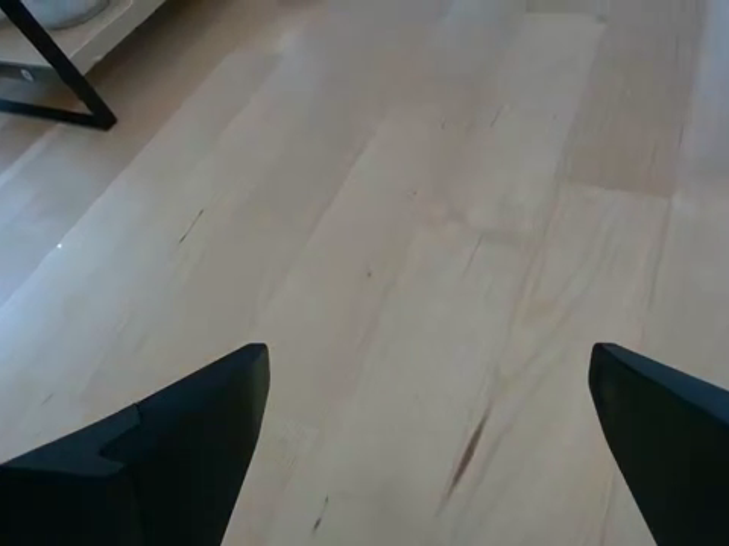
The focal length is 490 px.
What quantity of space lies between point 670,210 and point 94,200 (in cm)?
28.5

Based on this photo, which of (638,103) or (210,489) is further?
(638,103)

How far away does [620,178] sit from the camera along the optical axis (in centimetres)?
20.3

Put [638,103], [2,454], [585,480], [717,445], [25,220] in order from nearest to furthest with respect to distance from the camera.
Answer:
[717,445] < [585,480] < [2,454] < [638,103] < [25,220]

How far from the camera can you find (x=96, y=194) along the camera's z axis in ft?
0.916

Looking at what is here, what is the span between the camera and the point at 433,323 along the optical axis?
0.606 ft

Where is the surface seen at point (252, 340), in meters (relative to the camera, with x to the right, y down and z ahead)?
(-0.045, 0.027, 0.199)

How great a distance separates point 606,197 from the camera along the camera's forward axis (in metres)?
0.199

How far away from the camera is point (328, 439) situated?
16.9 centimetres

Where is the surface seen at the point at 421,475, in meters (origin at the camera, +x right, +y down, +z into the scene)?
(0.018, 0.065, 0.155)

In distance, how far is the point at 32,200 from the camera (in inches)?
11.44

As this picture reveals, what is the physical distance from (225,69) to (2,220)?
162 mm

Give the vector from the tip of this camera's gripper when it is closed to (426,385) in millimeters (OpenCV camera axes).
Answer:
(8, 19, 62)

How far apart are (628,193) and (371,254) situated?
0.108 meters

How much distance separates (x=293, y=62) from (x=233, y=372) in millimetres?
269

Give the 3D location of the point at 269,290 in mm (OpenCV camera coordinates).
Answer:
(-41, 8, 212)

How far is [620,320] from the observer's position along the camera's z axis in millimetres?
168

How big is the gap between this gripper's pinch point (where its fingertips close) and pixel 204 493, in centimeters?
5.2

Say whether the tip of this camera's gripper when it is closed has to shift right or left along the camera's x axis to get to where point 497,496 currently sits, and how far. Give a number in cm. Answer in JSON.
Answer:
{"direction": "right", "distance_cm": 2.7}

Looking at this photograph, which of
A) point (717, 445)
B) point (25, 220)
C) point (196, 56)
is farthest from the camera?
point (196, 56)

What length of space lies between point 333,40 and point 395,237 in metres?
0.172

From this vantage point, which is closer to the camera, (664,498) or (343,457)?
(664,498)

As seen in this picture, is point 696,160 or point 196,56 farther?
point 196,56

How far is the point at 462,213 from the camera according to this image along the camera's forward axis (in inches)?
8.33

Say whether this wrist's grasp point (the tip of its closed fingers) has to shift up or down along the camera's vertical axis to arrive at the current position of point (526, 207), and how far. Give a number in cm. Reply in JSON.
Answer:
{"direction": "up", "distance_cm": 4.8}

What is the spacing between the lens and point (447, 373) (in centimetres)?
17.2

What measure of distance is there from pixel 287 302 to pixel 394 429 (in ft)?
0.234
